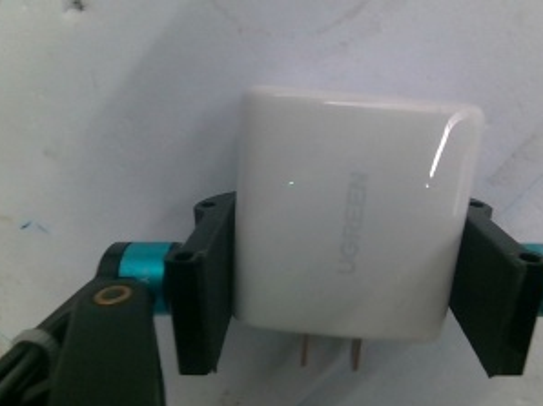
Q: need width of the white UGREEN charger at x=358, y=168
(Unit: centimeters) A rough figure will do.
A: 4 centimeters
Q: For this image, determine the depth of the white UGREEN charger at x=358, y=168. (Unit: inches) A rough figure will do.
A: 3 inches
